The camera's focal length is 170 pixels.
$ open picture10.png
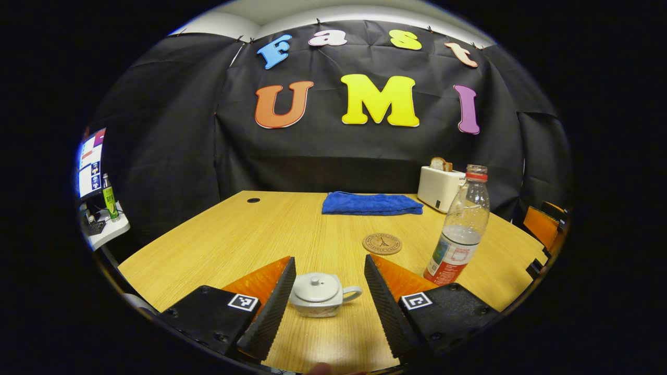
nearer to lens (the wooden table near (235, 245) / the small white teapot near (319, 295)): the small white teapot
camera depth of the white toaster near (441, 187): 48.7 centimetres
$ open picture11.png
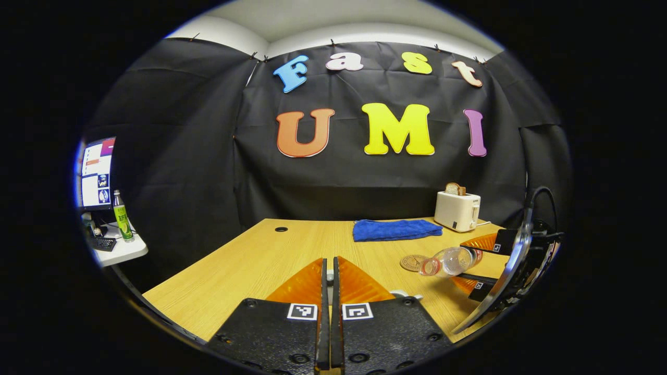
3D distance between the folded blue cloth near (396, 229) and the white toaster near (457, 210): 26.9 centimetres
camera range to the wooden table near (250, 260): 36.5 centimetres
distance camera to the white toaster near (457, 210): 50.1 centimetres
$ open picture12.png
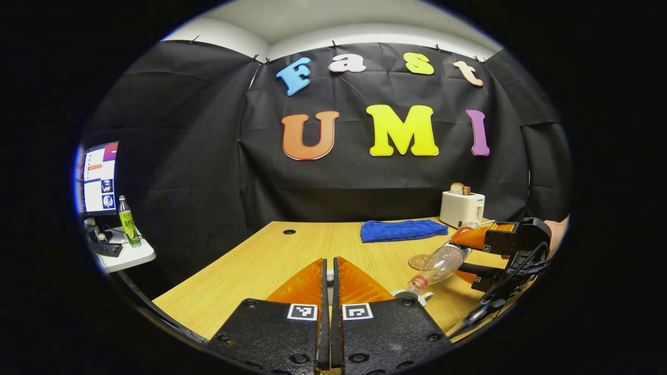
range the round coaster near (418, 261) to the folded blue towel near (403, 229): 21.1 centimetres
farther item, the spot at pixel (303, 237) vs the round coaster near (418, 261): the spot at pixel (303, 237)
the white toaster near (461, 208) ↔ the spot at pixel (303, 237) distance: 63.2 centimetres
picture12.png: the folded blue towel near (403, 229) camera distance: 56.6 centimetres
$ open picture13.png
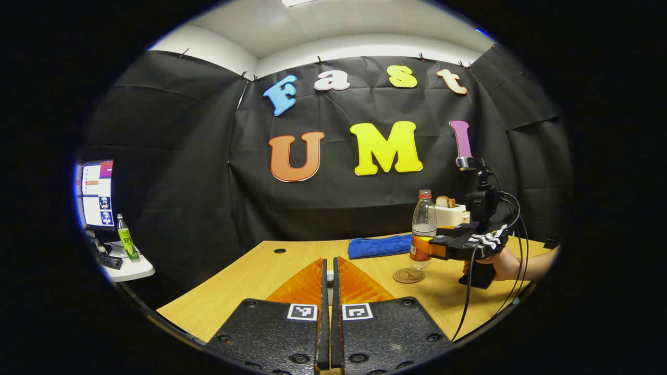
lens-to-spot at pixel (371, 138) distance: 76.8 centimetres
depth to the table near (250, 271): 42.8 centimetres
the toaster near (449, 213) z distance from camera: 53.0 centimetres
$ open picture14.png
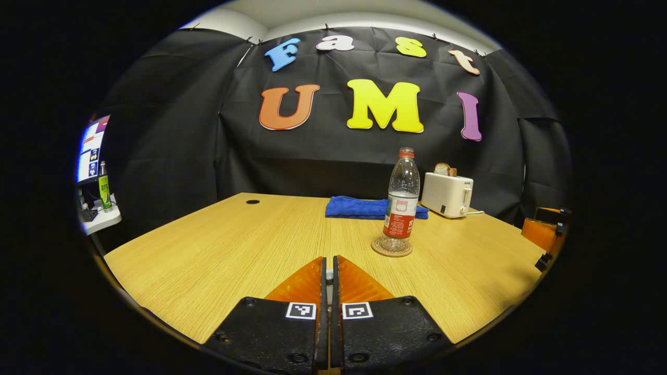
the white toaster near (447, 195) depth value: 46.7 centimetres
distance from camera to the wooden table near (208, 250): 23.5 centimetres
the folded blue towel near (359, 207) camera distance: 53.2 centimetres
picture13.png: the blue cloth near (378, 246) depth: 59.7 centimetres
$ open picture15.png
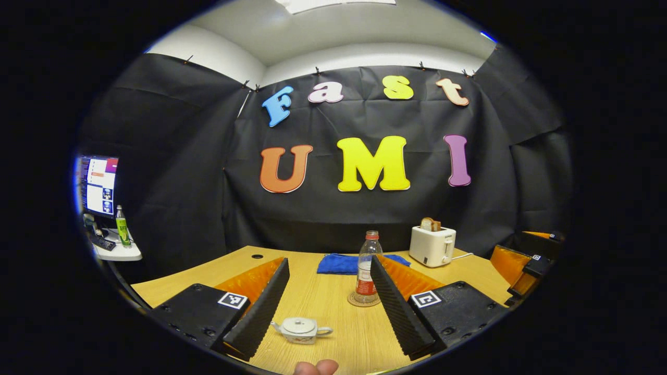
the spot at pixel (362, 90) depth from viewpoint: 82.7 centimetres
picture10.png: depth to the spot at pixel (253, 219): 44.9 centimetres
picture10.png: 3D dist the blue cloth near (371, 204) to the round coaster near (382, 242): 21.5 centimetres
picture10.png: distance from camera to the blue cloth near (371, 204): 54.1 centimetres
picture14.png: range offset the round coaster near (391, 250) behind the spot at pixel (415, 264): 5.0 centimetres
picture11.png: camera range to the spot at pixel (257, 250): 42.9 centimetres
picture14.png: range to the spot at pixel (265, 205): 56.9 centimetres
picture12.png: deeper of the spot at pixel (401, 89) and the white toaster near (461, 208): the spot at pixel (401, 89)
